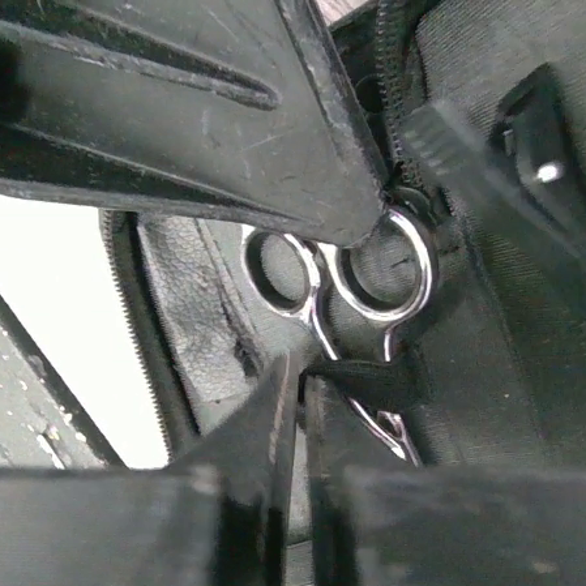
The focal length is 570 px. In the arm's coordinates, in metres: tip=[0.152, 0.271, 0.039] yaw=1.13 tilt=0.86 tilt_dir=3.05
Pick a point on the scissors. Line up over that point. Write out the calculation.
Scissors: at (328, 270)
Spot straight below the gripper: (321, 370)
Error right in the image ~ 0.003 m
Error up in the image ~ 0.029 m
Image right, in the arm's axes = (cos(yaw), sin(yaw)) = (cos(1.13), sin(1.13)) = (0.427, 0.904)
Image up, in the arm's axes = (-sin(yaw), cos(yaw)) = (-0.904, 0.427)
Move = error right * image right + error up * image up = 0.003 * (0.427, 0.904) + 0.029 * (-0.904, 0.427) = (-0.025, 0.015) m
New position = tip + move = (0.152, 0.271) + (-0.025, 0.015) = (0.127, 0.286) m
Distance to move = sqrt((-0.025)**2 + 0.015**2) = 0.029 m
Lined up already (within 0.02 m)? 0.029 >= 0.02, so no
